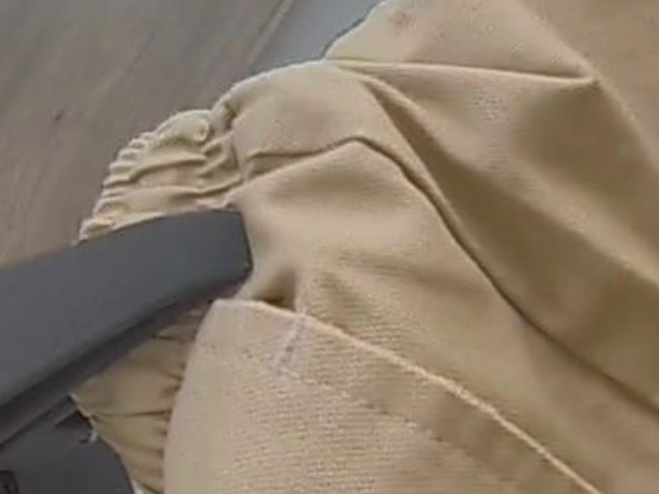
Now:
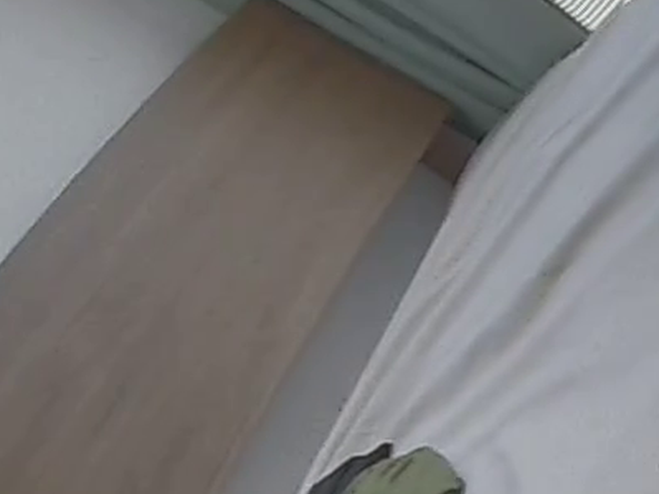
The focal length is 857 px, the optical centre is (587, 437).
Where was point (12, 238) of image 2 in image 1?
out of view
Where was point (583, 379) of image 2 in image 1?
out of view
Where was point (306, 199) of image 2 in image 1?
out of view
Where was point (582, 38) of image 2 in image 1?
out of view
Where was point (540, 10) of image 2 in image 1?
out of view
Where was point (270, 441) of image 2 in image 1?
out of view
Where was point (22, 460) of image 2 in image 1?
out of view
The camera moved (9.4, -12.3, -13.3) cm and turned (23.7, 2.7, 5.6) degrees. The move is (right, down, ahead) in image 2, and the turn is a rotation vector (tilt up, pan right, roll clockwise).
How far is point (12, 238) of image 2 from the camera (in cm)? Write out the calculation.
Same point in image 1: out of view, so can't triangulate
Depth: about 101.2 cm
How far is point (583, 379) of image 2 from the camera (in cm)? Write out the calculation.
Same point in image 1: out of view, so can't triangulate
Depth: about 48.0 cm
